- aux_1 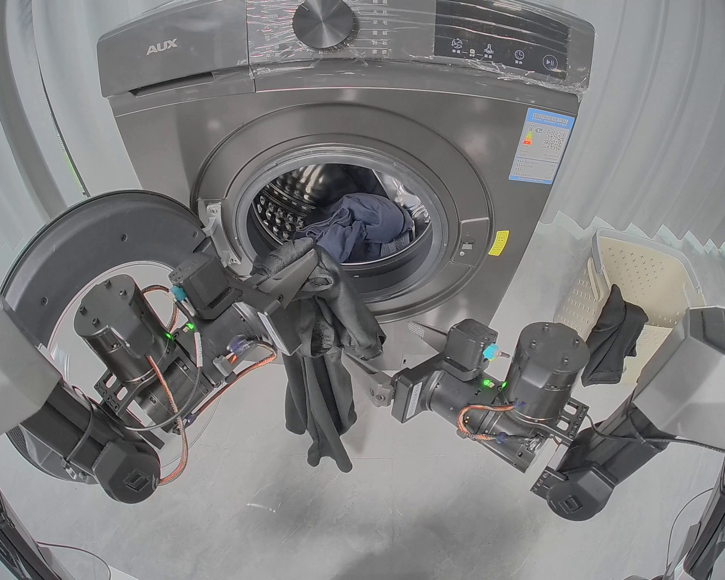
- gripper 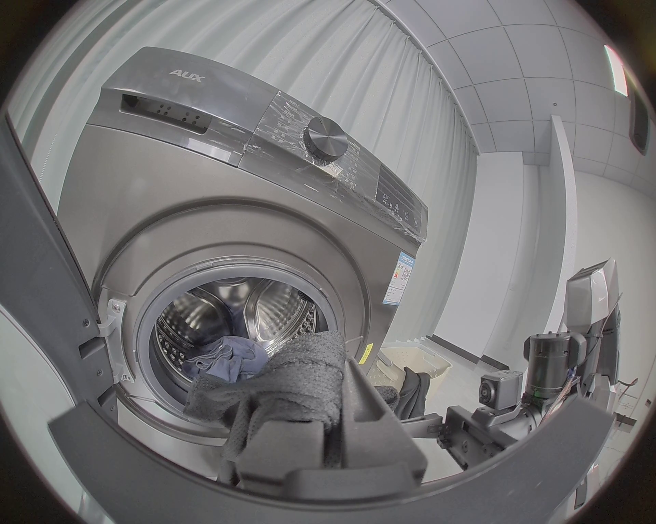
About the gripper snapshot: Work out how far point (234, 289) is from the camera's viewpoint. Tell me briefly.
Close to 457 mm.
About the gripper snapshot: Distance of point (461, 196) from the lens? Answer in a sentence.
The depth is 1744 mm.
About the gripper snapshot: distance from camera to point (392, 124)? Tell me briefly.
Roughly 948 mm.
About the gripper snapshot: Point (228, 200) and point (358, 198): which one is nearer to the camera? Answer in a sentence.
Point (228, 200) is in front.
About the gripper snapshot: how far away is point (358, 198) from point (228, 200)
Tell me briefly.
~169 mm
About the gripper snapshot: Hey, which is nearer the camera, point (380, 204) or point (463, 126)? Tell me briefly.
Point (380, 204), I think.
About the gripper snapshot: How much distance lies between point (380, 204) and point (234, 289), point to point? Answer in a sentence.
The distance is about 427 mm.
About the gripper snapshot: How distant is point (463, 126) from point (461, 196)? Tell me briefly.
Around 1048 mm.
